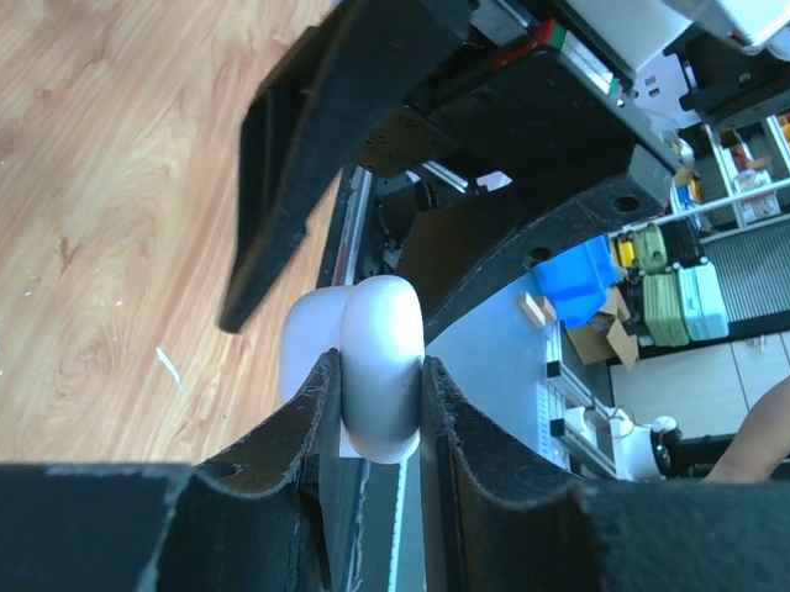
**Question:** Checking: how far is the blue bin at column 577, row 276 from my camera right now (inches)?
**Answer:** 38.3 inches

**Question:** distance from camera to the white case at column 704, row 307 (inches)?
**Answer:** 147.5 inches

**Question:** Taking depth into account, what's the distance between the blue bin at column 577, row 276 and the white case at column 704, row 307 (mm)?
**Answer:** 3357 millimeters

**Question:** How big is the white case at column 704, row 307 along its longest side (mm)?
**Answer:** 542 millimeters

